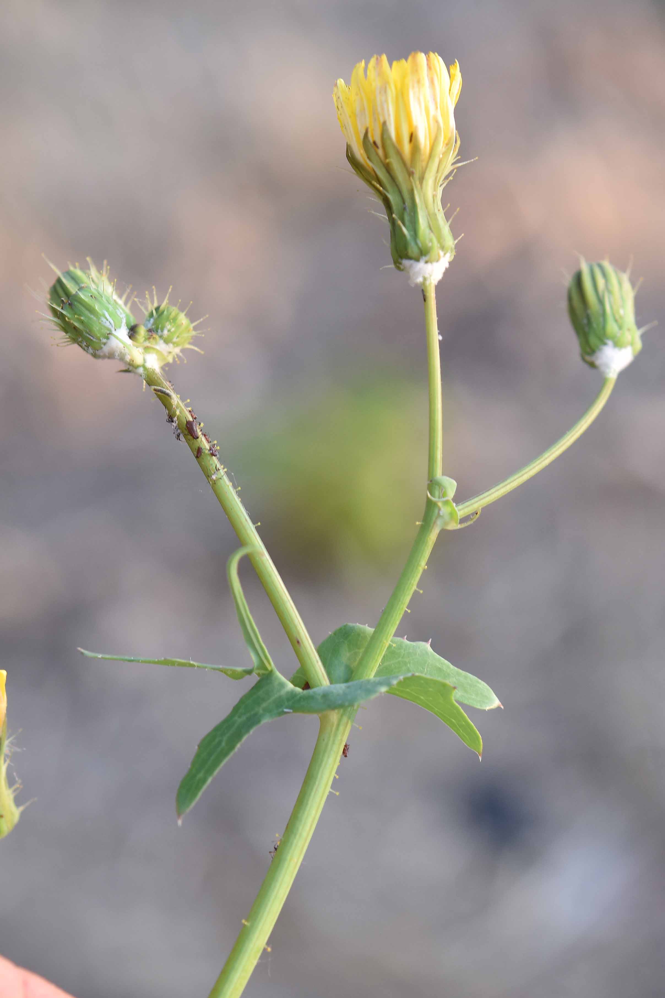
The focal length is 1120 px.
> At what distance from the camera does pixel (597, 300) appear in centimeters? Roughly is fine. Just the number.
10
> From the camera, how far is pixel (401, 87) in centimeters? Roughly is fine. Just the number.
9
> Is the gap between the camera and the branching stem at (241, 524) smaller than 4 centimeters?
no
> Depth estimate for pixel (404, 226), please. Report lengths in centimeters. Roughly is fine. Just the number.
9
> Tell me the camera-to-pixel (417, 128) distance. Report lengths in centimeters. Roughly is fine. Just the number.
9
